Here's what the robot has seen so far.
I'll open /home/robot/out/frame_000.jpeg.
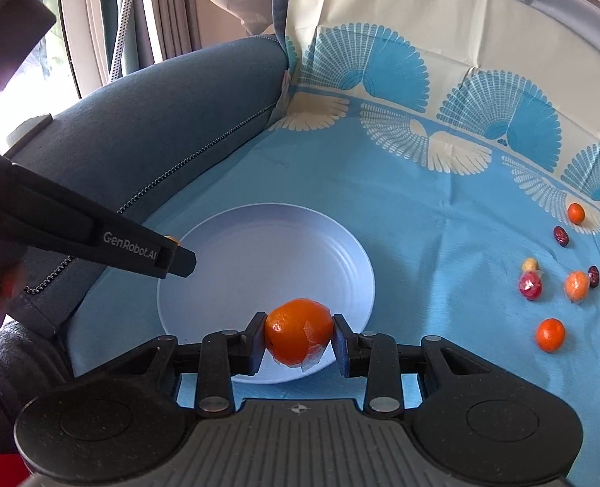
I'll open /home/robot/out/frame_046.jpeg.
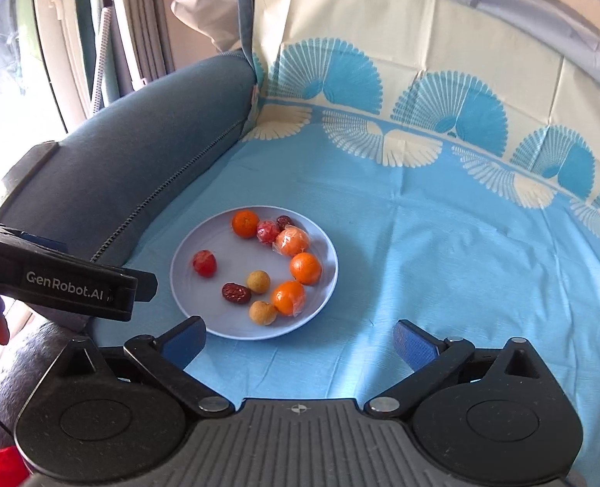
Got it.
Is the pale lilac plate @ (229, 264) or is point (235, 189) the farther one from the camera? Point (235, 189).
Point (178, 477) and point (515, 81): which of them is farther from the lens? Point (515, 81).
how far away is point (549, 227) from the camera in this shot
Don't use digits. Forty centimetres.
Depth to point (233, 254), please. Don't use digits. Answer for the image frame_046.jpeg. Thirty-seven centimetres.
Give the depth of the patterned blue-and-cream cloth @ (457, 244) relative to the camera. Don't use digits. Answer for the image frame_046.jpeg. Thirty-eight centimetres.
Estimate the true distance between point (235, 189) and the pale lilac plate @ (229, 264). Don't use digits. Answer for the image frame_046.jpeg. Fifteen centimetres.
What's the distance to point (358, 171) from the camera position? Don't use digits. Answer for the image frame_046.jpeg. Fifty centimetres.
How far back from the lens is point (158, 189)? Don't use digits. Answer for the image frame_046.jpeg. Forty-one centimetres.
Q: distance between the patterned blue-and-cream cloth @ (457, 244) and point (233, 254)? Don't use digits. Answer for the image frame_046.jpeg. Thirty-two centimetres.
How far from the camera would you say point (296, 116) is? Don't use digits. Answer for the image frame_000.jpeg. Fifty-five centimetres.
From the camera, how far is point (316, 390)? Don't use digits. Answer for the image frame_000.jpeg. Twenty-one centimetres.
